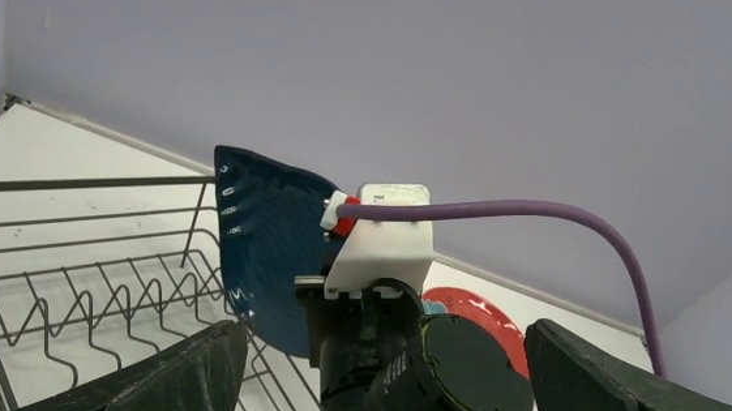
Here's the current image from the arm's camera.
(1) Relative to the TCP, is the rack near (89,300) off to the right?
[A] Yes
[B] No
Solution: B
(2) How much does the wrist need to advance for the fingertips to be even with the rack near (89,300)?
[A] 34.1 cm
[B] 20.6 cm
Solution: B
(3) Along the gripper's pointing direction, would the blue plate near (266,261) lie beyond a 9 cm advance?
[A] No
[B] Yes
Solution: B
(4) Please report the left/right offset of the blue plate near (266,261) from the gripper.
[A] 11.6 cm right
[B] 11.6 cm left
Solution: B
